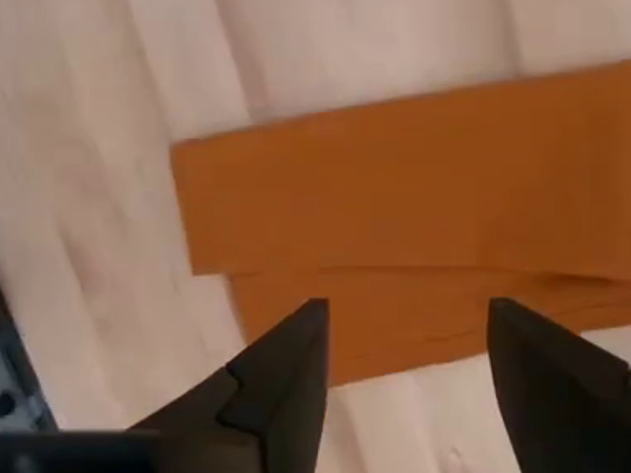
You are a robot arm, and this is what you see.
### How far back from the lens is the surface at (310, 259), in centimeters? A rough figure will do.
28 cm

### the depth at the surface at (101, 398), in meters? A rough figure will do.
0.35 m

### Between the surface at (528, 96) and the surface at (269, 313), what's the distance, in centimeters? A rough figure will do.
18 cm

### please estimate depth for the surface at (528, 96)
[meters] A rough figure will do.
0.24 m

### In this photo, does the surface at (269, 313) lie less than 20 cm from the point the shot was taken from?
no

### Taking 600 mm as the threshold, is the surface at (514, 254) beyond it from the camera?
no

